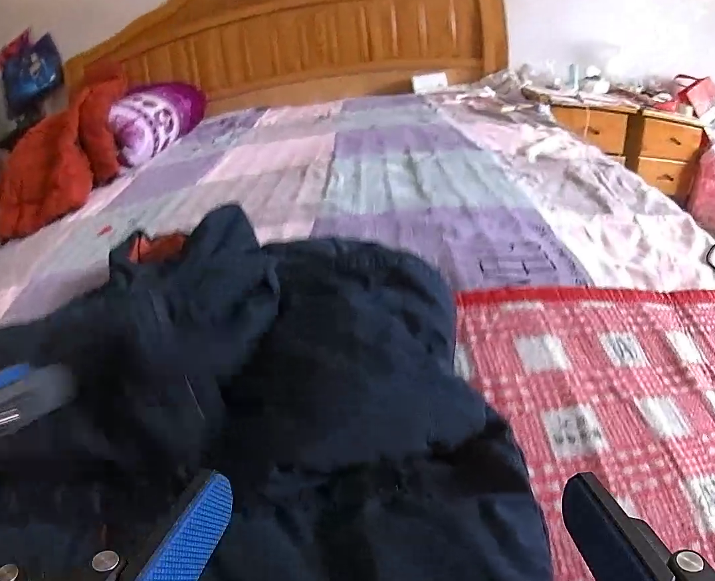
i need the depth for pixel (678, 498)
approx. 0.170 m

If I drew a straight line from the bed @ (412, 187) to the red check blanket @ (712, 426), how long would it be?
approx. 0.535 m

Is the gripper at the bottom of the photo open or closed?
The gripper is open.

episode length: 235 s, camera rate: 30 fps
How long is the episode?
235 s

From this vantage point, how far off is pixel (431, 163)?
approx. 0.739 m

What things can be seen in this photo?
bed, headboard, dark jacket, blanket, pillow, nightstand, gripper

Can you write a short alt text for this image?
A dark garment lies on a bed with patchwork and checked covers, seen from between gripper fingers.

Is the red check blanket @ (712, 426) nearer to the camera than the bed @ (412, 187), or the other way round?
the red check blanket

